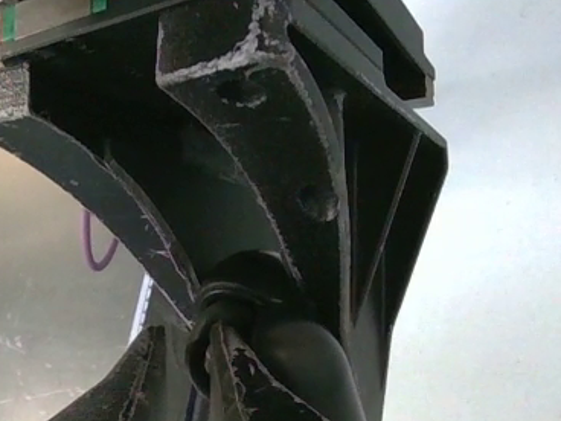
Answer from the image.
Please report the distance between the lens and the spot at pixel (20, 188).
1) 124.5 cm
2) 66.4 cm
3) 35.4 cm
4) 18.9 cm

2

Where along the depth axis is the spot at pixel (163, 142), counting from the camera?
1) 8.4 cm
2) 15.3 cm
3) 27.7 cm

2

Can you tell how much farther the camera is from the spot at pixel (540, 37) than from the spot at pixel (310, 72)?
1) 38.9 cm
2) 72.8 cm

1

what is distance of the spot at pixel (12, 205) to the camera
1) 30.4 cm
2) 65.7 cm

2

What is the depth value of the spot at pixel (211, 284)?
1) 15.1 cm
2) 31.5 cm
3) 3.5 cm
4) 7.2 cm

1

What's the distance to the spot at pixel (362, 360) from the camera position?
1) 5.6 cm
2) 16.1 cm
3) 27.2 cm
4) 9.5 cm

2

The spot at pixel (211, 284) and the spot at pixel (12, 205): distance?
1) 57.1 cm
2) 165.2 cm
3) 115.9 cm
4) 81.3 cm

1

